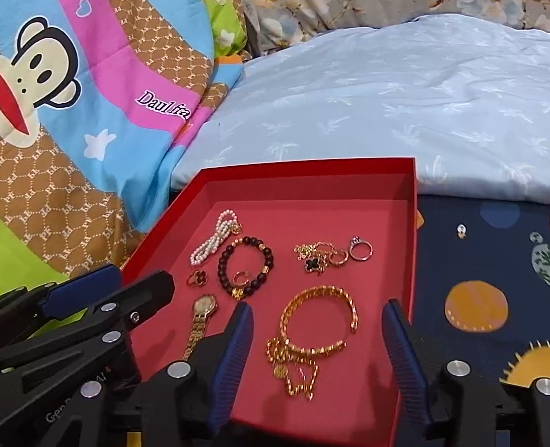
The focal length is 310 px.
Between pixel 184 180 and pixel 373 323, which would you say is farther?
pixel 184 180

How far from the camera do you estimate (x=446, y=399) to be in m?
0.062

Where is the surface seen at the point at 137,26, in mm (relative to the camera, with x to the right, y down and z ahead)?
(-306, -412, 520)

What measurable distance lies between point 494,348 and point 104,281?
0.829 ft

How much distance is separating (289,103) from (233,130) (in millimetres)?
101

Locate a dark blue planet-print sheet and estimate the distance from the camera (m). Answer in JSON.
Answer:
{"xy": [542, 322], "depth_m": 0.152}

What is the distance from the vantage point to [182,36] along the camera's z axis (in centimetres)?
57.1

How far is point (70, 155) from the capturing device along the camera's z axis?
38.4 cm

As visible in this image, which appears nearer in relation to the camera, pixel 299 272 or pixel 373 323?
pixel 373 323

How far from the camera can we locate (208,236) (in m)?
0.335

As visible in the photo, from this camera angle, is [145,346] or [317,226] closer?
[145,346]

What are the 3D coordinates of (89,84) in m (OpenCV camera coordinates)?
(-0.325, -0.236, 0.428)

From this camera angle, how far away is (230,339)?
0.095 m

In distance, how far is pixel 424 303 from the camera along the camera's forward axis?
20.2cm

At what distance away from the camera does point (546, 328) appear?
0.147 metres

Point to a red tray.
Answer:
[409, 256]

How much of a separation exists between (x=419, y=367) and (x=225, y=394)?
0.181 ft

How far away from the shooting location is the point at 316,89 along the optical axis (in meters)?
0.503

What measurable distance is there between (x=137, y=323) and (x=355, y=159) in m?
0.231
